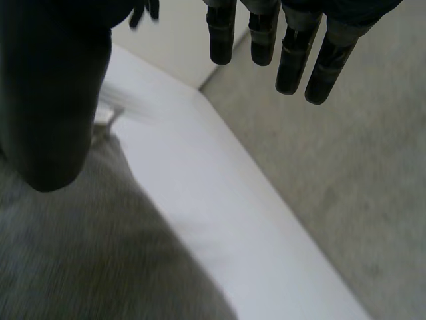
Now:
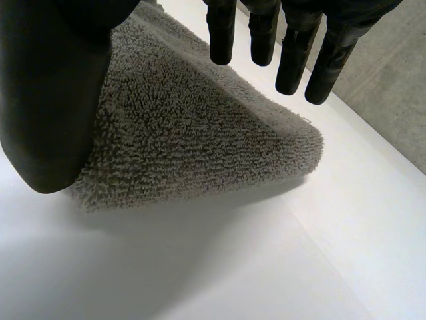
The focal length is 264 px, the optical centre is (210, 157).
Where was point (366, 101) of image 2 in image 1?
[311, 216]
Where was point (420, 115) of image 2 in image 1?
[355, 240]
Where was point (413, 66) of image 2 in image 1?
[350, 193]
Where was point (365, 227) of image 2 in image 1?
out of view
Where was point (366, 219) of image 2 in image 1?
out of view
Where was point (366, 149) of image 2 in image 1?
[302, 276]
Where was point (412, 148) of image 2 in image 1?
[348, 271]
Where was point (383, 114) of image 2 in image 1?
[325, 232]
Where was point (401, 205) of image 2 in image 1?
out of view
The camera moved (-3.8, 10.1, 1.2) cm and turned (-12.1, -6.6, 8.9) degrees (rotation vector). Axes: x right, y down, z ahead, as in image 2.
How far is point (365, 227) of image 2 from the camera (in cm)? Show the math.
In image 1: out of view, so can't triangulate
Depth ≈ 32.6 cm
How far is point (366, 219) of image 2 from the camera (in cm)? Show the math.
In image 1: out of view, so can't triangulate
Depth ≈ 33.8 cm
